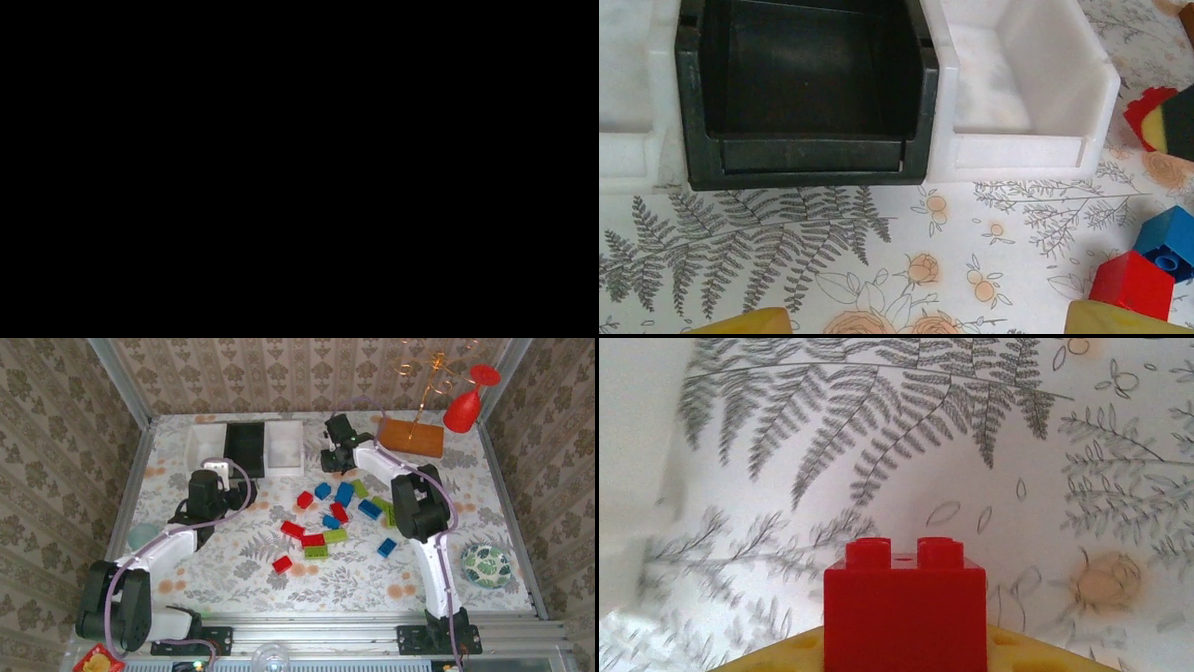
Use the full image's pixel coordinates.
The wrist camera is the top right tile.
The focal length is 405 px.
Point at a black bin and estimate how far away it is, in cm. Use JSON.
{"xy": [803, 53], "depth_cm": 28.4}
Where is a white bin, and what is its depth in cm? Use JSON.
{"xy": [1020, 63], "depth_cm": 34.2}
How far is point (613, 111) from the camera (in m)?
0.226
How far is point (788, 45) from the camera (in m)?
0.284
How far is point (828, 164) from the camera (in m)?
0.218
